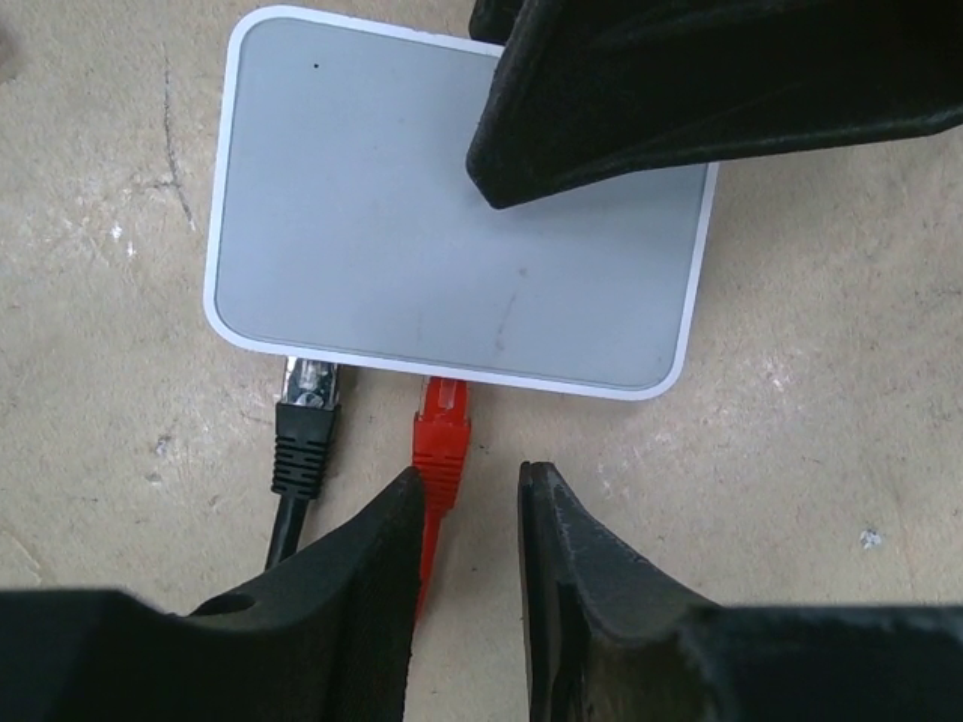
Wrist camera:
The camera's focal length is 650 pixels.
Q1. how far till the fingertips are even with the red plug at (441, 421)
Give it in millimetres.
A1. 11 mm

